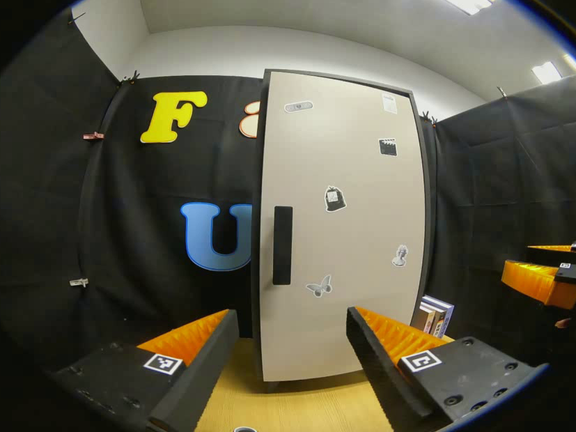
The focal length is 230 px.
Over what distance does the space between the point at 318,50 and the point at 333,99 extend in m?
1.247

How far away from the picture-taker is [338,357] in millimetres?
431

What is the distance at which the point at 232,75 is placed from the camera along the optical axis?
94.0 centimetres

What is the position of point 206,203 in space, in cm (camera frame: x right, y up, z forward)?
(-32.8, 5.4, 85.5)

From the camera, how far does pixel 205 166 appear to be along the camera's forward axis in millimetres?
867

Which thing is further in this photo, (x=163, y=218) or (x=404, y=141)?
(x=163, y=218)

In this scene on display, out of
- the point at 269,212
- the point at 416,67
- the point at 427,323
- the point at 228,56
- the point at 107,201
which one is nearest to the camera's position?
the point at 269,212

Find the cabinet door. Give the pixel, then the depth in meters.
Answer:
[343, 224], 0.425 meters

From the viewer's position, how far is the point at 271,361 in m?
0.419

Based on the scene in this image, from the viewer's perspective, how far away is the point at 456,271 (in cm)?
108.1

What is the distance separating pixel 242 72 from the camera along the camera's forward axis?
38.15 inches

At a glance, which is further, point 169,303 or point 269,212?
point 169,303

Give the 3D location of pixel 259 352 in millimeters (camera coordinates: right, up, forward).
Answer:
(-65, -353, 418)

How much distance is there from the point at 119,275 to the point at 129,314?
0.233m

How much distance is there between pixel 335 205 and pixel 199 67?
1185mm

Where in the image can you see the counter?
[297, 416]

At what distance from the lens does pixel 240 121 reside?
922mm

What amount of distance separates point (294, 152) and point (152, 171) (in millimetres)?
703

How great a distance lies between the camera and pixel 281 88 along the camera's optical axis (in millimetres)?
429
